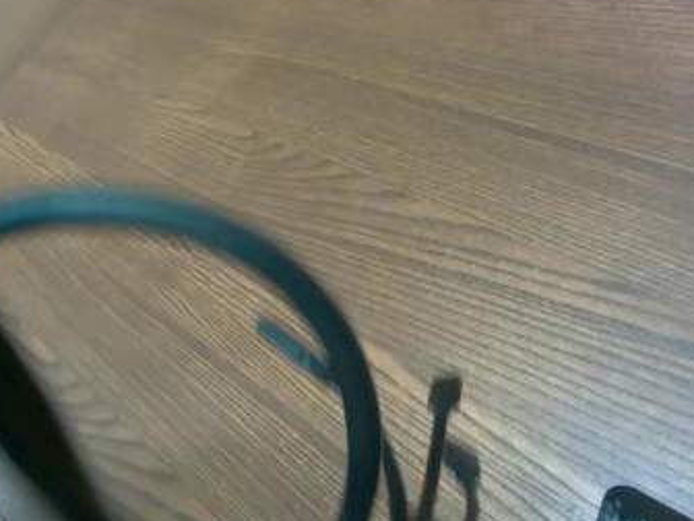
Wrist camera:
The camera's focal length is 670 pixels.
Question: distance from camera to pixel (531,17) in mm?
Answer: Around 605 mm.

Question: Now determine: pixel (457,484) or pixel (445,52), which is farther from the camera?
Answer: Pixel (445,52) is further away.

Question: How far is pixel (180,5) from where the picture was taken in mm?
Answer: I'd say 821 mm.

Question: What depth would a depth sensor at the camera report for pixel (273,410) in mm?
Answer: I'd estimate 488 mm.

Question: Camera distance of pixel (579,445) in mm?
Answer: The depth is 411 mm.

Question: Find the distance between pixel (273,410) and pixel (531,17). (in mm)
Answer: roughly 401 mm

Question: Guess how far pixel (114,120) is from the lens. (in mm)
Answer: Depth: 746 mm.

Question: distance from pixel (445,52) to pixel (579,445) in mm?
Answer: 365 mm or so.

